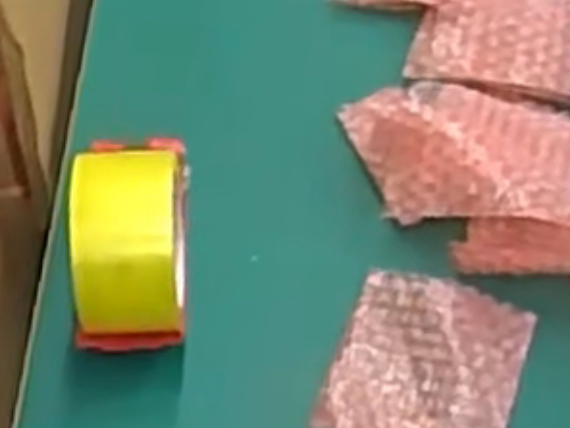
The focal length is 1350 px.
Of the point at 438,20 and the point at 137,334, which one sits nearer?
the point at 137,334

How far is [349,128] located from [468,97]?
0.261 feet

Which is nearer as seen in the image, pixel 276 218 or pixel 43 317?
pixel 43 317

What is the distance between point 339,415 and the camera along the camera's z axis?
2.409 feet

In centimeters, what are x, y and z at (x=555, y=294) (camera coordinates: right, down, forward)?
(15.7, 4.7, 78.7)

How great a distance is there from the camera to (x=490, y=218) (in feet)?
2.569

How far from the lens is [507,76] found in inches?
34.64

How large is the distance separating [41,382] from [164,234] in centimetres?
12.3

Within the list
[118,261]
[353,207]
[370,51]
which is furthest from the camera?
[370,51]

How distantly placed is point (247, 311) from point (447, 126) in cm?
16.5

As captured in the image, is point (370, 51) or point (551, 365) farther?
point (370, 51)

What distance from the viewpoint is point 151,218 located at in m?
0.733

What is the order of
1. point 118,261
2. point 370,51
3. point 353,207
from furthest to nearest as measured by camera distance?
point 370,51, point 353,207, point 118,261

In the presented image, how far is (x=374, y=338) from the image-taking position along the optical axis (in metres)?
0.768

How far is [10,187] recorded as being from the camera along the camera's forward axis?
87.4cm

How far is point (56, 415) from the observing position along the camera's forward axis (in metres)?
0.773

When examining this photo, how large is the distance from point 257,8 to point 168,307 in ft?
1.085

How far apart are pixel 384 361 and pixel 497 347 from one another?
0.064 m

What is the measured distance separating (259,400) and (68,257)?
13.4cm

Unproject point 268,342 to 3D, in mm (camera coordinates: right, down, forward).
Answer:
(-10, 75, 789)

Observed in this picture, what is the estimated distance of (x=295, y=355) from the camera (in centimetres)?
77.6

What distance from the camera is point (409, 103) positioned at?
84.9cm

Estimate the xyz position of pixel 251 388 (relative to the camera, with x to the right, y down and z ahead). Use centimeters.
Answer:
(-1.9, 10.0, 76.8)
